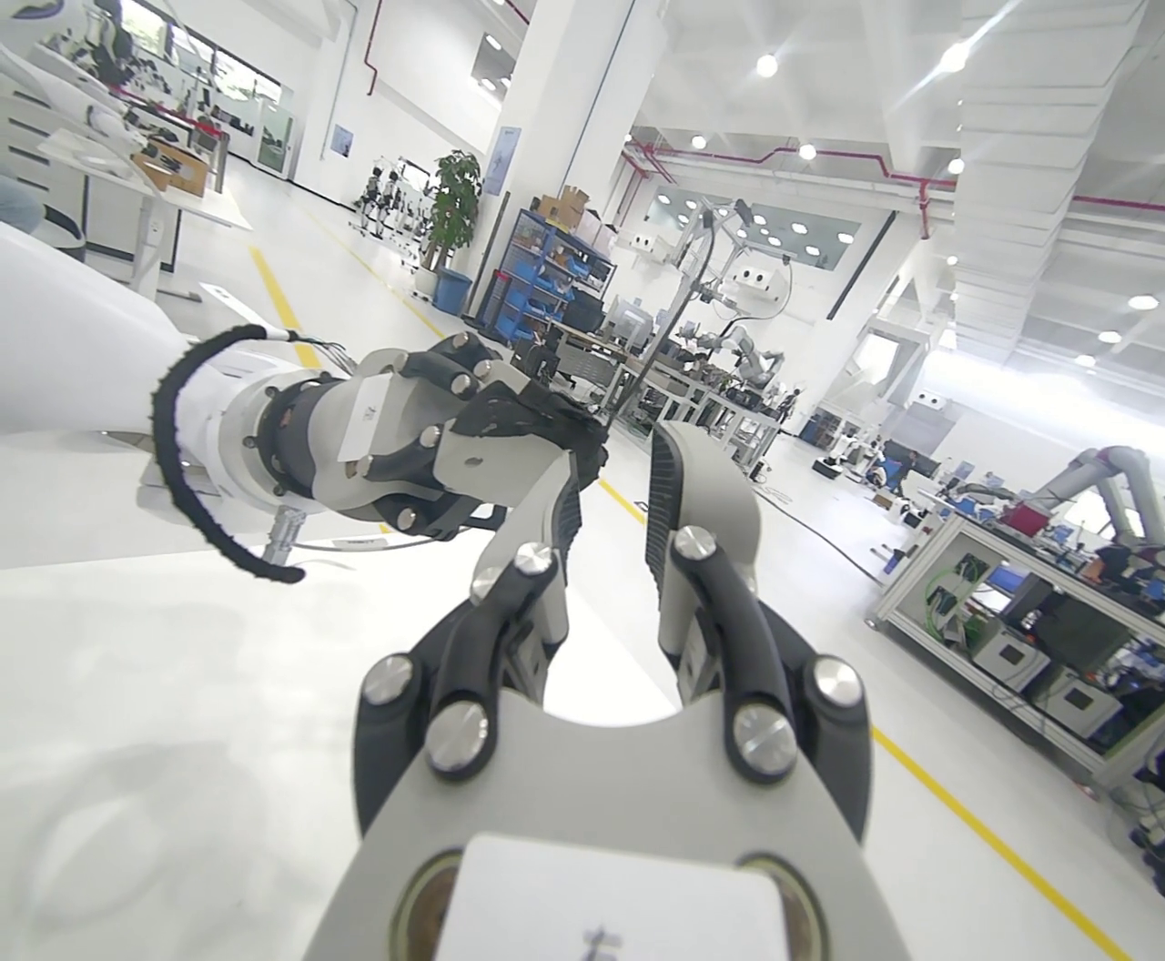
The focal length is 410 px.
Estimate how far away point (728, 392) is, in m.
4.075
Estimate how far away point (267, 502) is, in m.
0.203
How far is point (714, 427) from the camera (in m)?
4.191
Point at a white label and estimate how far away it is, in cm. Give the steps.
Location: (369, 399)
Endpoints: (351, 460), (377, 375)
Apparent size = sqrt((377 - 351)**2 + (460 - 375)**2) = 89 px
Real size ~ 3.9 cm
Distance = focal length * real size / apparent size = 410 * 3.9 / 89 = 18.0 cm
